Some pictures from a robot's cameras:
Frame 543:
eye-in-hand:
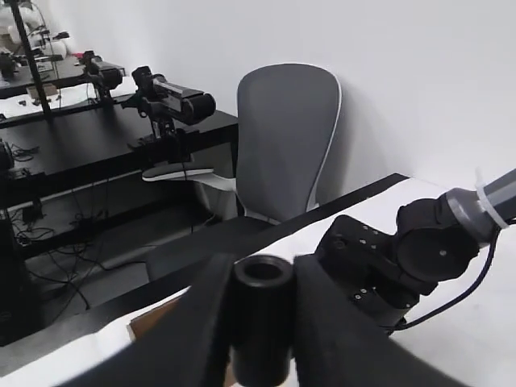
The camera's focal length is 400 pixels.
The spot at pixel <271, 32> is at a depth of 4 feet.
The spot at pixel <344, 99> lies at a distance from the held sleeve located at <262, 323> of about 3 feet.
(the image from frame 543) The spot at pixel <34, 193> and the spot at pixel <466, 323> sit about 4 feet from each other.
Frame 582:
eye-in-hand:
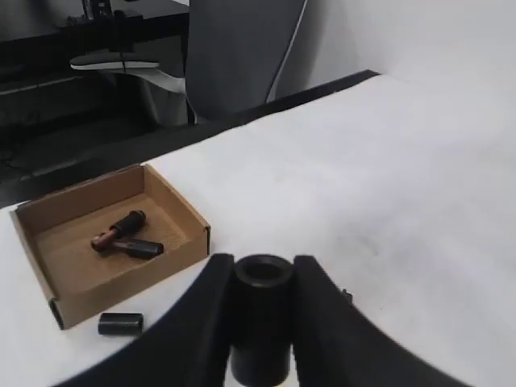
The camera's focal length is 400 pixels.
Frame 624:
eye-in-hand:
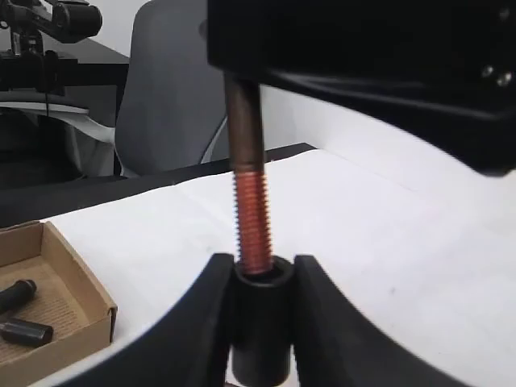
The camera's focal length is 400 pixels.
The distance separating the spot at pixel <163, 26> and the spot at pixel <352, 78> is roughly 3 feet.
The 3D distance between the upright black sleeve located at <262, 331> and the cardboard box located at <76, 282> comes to 1 foot.
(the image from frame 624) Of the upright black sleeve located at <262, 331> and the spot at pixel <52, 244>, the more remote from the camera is the spot at pixel <52, 244>.
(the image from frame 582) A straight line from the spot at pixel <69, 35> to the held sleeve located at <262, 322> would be 4 feet long.
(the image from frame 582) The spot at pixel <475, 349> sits 1 foot from the camera.
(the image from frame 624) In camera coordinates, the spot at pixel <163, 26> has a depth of 3 feet.
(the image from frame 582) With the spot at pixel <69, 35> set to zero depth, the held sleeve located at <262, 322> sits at -3 feet.
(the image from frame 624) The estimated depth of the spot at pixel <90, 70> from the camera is 4 feet.
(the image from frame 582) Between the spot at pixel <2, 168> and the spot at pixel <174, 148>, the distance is 5 feet.
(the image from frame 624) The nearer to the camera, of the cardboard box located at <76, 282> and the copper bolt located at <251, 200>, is the copper bolt.
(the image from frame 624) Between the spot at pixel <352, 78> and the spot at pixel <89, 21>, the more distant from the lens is the spot at pixel <89, 21>.
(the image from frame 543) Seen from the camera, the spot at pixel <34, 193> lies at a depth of 4 feet.
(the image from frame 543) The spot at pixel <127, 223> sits 8 feet from the camera.
